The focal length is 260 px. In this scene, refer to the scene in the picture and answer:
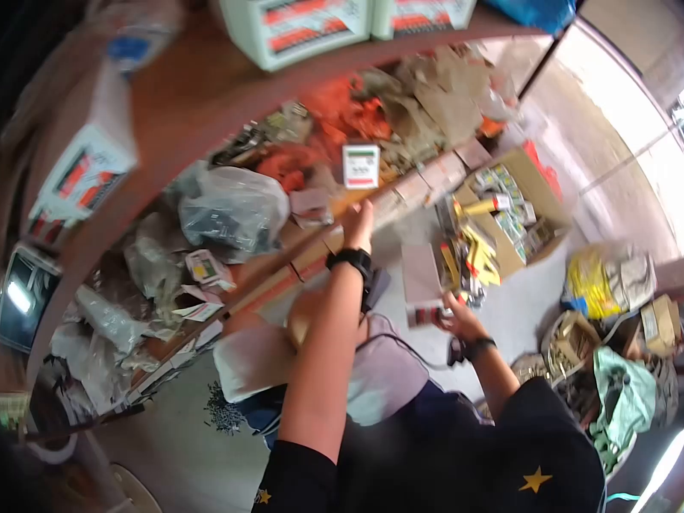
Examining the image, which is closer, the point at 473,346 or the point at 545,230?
the point at 473,346

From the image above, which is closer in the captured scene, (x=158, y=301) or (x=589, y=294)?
(x=158, y=301)

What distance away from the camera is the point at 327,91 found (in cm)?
48.6

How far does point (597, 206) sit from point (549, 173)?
1.382ft

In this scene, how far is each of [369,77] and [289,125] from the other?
8.85 inches

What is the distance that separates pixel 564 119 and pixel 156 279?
80.51 inches

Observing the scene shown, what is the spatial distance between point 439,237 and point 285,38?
32.17 inches

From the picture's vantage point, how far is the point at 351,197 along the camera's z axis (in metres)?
0.58

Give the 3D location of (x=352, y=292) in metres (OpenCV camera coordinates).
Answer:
(0.013, 0.046, 0.330)

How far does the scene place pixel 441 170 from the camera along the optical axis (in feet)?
2.52

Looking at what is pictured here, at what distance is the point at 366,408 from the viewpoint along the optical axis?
0.33 meters

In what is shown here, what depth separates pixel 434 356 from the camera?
0.78 meters

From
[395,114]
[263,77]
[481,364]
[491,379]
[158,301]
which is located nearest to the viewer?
[263,77]

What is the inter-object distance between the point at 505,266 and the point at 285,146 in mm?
793

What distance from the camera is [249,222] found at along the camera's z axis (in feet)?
1.56

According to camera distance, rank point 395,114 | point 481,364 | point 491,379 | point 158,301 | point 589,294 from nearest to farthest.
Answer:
point 491,379
point 481,364
point 158,301
point 395,114
point 589,294

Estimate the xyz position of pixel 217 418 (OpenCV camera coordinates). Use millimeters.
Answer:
(-436, 544, 700)

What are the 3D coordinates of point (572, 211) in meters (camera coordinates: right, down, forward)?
(1.006, -0.205, 0.814)

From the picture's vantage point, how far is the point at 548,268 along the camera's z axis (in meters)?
0.80

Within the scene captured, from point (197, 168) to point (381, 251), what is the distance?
606 millimetres

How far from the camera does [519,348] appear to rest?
77.4 cm

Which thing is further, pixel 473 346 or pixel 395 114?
pixel 395 114

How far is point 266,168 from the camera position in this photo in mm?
484
